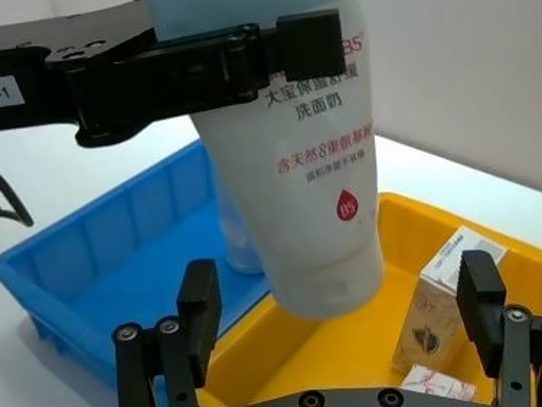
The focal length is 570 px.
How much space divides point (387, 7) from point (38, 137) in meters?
0.413

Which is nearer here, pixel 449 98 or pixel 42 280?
pixel 42 280

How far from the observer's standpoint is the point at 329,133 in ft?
0.592

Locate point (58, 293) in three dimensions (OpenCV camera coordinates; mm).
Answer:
(-167, 71, 461)

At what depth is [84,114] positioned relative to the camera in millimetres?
157

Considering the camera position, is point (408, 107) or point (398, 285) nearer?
point (398, 285)

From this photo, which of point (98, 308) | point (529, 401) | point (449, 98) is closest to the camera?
point (529, 401)

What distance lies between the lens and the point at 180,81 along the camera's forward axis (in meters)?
0.152

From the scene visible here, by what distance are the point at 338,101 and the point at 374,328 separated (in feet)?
0.979

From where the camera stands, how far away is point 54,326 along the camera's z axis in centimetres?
37.2

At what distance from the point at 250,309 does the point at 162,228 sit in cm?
18.7

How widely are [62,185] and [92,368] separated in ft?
0.825

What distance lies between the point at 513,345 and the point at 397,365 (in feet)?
0.896

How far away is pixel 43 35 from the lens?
177mm

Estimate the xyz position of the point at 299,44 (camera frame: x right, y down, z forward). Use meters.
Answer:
(0.008, -0.042, 0.151)

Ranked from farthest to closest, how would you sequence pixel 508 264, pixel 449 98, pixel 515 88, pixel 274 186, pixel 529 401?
pixel 449 98 → pixel 515 88 → pixel 508 264 → pixel 274 186 → pixel 529 401

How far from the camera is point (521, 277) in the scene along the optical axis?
1.335 feet

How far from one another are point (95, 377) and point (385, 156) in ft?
1.213

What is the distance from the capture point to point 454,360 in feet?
1.326

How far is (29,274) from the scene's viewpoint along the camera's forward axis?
434 mm

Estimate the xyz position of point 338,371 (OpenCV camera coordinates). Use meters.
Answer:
(0.049, 0.123, 0.409)

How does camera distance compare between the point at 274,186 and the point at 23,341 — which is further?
the point at 23,341

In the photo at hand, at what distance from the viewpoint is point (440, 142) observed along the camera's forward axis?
23.85 inches
